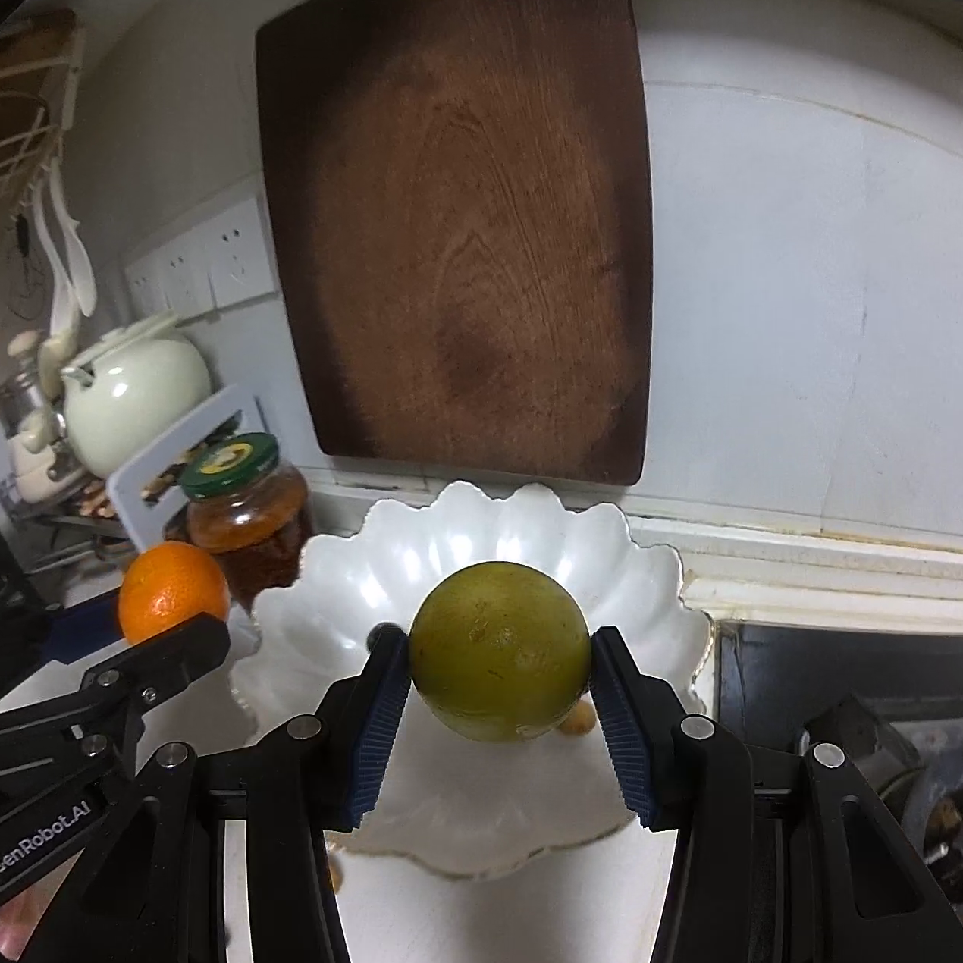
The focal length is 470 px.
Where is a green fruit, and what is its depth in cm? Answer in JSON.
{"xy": [498, 645], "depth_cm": 10.1}
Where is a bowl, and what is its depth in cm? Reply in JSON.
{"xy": [460, 806], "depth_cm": 22.4}
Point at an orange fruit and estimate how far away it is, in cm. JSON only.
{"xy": [174, 584], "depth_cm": 12.2}
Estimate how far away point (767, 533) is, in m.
0.326
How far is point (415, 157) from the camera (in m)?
0.222
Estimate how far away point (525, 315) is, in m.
0.266
